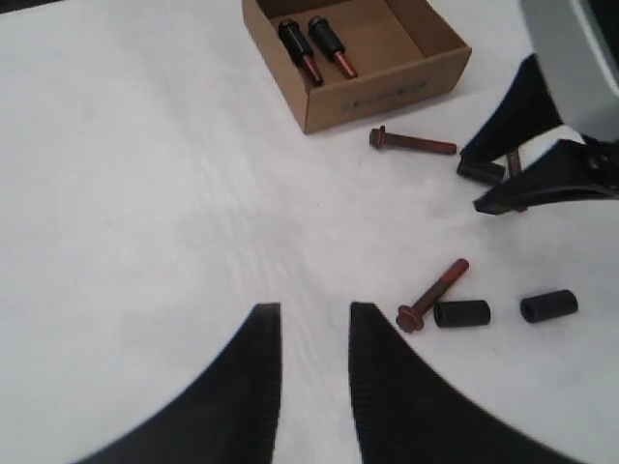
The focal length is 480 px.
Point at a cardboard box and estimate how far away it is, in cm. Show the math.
Position in the image: (388, 92)
Edges: (267, 67), (464, 67)
Apparent size = 464 - 267 = 197 px
True size ≈ 16.8 cm
Depth = focal length · true size / apparent size = 480 · 16.8 / 197 = 40.9 cm
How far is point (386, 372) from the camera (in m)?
0.08
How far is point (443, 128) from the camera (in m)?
0.42
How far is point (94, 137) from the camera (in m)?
0.38
